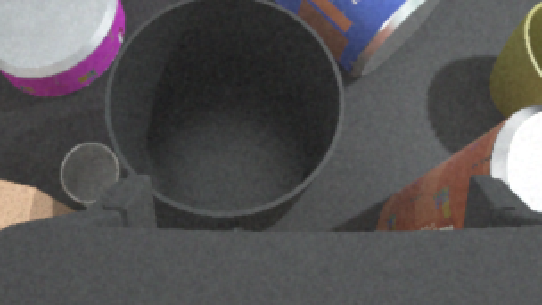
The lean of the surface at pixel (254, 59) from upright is 1 deg.
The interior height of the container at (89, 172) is 2.5cm.
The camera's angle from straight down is 17 deg.
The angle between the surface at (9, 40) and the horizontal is 0 deg.
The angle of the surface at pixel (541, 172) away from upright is 90 deg.
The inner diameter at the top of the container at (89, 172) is 2.9cm.
